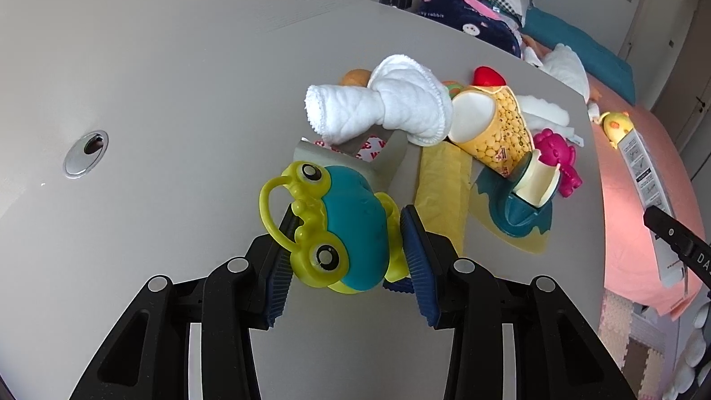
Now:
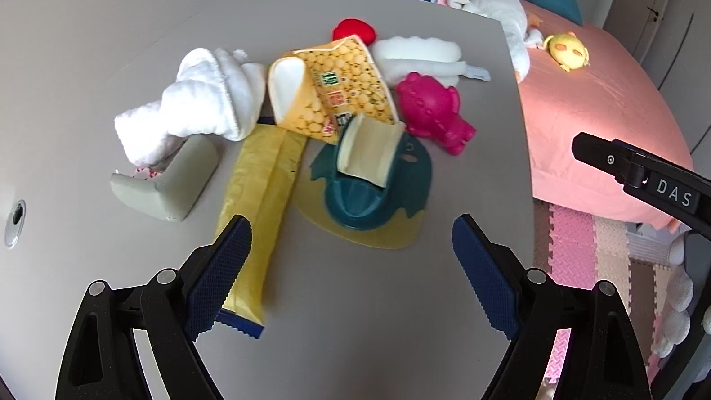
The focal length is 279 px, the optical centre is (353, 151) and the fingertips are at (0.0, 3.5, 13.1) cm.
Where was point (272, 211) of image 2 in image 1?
[464, 210]
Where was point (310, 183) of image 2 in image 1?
[477, 195]
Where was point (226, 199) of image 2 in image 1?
[426, 193]
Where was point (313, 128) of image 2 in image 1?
[489, 153]
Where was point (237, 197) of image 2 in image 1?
[439, 193]
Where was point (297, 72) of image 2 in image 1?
[486, 106]
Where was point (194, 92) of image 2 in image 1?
[417, 95]
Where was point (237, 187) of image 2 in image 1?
[436, 185]
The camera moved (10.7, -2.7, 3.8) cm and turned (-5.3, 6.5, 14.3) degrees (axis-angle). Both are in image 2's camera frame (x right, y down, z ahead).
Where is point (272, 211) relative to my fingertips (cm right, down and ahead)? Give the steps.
In image 1: (464, 210)
Lens distortion: too large to triangulate
Estimated depth ≈ 14.9 cm
Right of the camera ≈ -4.5 cm
Down from the camera ≈ 3.4 cm
Offset = (right, down, depth) - fingertips = (-4.5, 3.4, 14.9) - (0.0, 3.5, 13.1) = (-4.5, -0.1, 1.8) cm
If I closed now, would that point be between the fingertips? no
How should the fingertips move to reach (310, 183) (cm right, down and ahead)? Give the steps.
In image 1: (477, 195)
Lens distortion: too large to triangulate
Estimated depth ≈ 17.7 cm
Right of the camera = (x - centre x) * depth / focal length = (310 - 353) * 17.7 / 279 = -2.7 cm
Down from the camera = (y - centre y) * depth / focal length = (183 - 151) * 17.7 / 279 = 2.0 cm
Offset = (right, down, depth) - fingertips = (-2.7, 2.0, 17.7) - (0.0, 3.5, 13.1) = (-2.7, -1.5, 4.6) cm
If I closed now, would that point be between the fingertips? no
